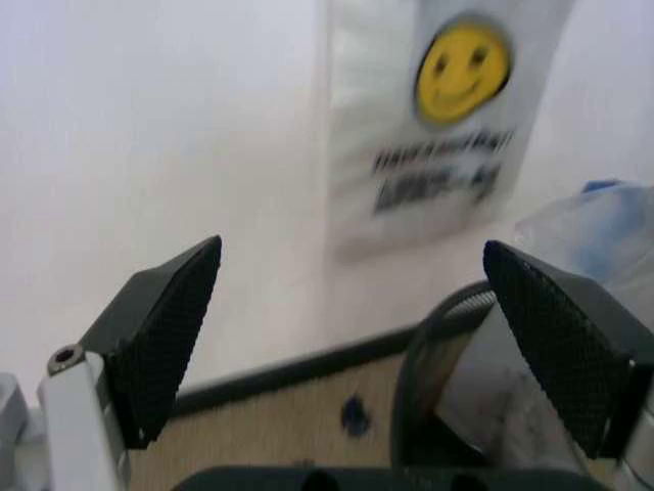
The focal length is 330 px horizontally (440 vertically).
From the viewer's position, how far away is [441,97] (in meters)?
0.38

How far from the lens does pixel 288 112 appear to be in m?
0.37

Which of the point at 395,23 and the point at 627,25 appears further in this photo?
the point at 627,25

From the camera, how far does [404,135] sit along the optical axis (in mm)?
389

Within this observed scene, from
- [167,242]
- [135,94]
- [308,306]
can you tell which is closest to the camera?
[135,94]

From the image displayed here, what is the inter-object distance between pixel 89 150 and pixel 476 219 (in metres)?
0.51

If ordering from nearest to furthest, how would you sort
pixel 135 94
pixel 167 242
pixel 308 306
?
pixel 135 94 < pixel 167 242 < pixel 308 306

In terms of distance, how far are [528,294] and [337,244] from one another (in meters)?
0.35

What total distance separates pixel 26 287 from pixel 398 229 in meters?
0.46

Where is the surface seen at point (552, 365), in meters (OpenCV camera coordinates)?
(0.061, 0.024, 0.089)

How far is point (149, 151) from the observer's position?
0.35 m

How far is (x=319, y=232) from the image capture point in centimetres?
45.6

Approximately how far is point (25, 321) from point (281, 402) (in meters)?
0.37

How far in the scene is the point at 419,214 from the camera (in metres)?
0.47

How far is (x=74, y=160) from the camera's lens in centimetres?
33.2

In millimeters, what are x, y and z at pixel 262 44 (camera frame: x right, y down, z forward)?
(-62, -150, 327)

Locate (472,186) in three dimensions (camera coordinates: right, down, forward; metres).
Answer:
(0.207, -0.063, 0.464)

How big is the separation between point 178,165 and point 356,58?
0.684 ft

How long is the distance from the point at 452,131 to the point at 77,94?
15.83 inches

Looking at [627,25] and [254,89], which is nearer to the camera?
[254,89]

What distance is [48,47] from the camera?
284 mm

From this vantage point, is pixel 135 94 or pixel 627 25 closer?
pixel 135 94

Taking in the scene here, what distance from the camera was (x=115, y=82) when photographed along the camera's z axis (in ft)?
1.02
